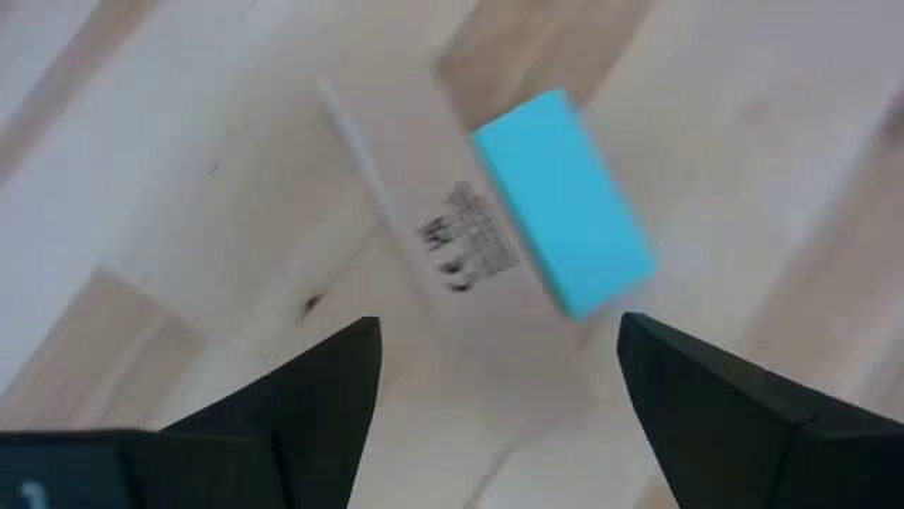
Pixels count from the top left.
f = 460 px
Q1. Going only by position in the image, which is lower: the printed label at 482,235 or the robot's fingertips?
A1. the robot's fingertips

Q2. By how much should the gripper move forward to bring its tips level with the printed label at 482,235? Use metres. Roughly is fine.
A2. 0.04 metres

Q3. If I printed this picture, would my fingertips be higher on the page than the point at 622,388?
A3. yes

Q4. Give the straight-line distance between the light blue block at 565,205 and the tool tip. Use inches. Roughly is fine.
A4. 2 inches

